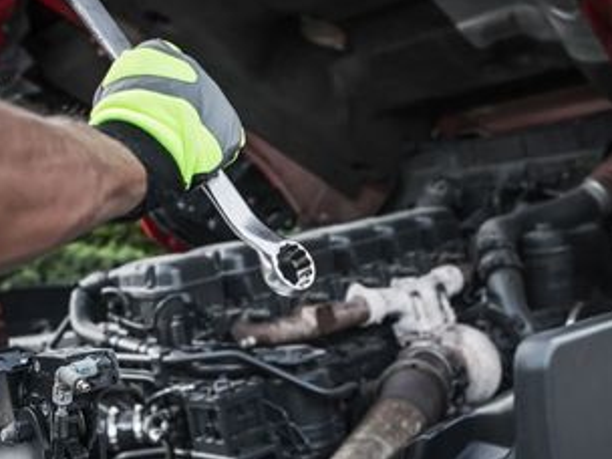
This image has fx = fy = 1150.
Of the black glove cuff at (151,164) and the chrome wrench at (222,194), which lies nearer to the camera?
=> the black glove cuff
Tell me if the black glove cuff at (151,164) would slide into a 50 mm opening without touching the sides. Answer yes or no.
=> no
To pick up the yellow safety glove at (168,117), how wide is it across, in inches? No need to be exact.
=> 5 in
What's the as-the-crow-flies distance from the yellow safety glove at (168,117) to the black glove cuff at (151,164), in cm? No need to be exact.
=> 4 cm
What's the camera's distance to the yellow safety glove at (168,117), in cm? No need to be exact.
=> 87 cm
